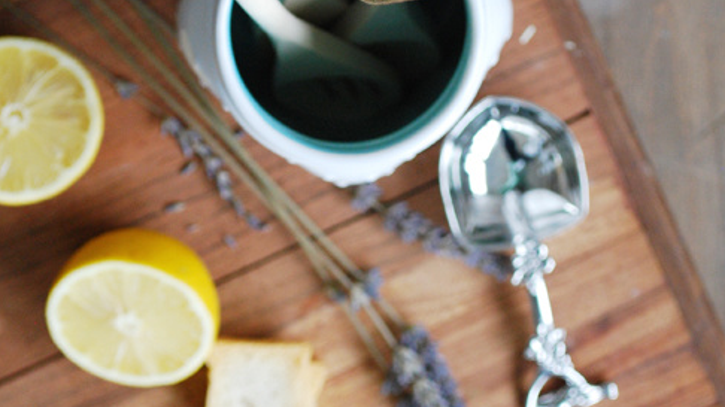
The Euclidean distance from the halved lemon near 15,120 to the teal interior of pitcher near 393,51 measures 0.140 metres.
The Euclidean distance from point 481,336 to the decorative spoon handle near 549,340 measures 0.026 metres.
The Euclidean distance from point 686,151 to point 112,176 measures 0.277 metres.
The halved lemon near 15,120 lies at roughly 0.478 metres from the camera.
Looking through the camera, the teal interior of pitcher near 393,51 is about 0.437 metres away.
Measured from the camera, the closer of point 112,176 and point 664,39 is point 112,176.
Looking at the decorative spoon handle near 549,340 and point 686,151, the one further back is point 686,151.
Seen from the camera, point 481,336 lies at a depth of 0.508 metres.
